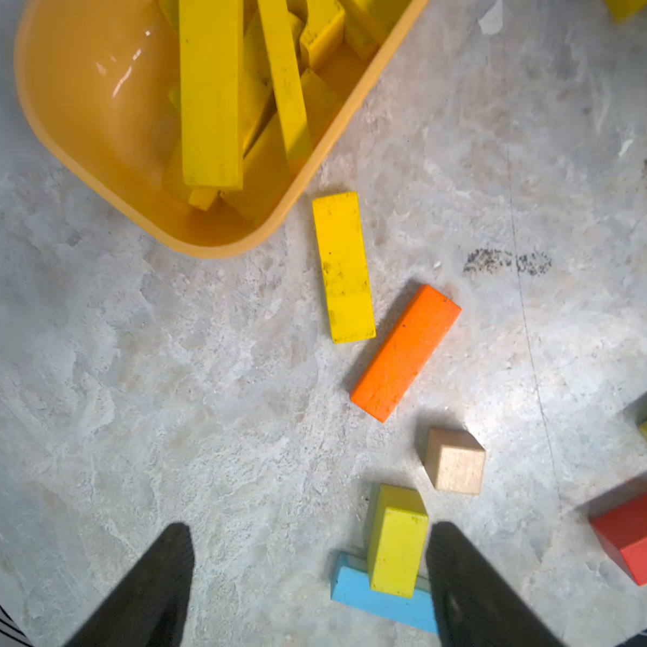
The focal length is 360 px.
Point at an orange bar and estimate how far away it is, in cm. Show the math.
Pixel: (432, 313)
Opposite edges: (364, 410), (443, 296)
Apparent size = √((443 - 364)² + (410 - 296)²) = 139 px
Real size ≈ 8.8 cm
Depth = focal length × real size / apparent size = 360 × 8.8 / 139 = 22.8 cm
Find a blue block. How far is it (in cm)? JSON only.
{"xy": [410, 612], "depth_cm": 26.0}
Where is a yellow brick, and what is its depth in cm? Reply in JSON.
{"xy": [399, 522], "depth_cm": 23.8}
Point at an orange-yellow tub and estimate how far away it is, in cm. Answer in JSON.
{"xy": [97, 50], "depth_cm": 21.9}
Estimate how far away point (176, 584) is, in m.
0.082
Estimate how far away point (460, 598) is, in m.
0.076
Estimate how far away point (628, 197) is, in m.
0.232
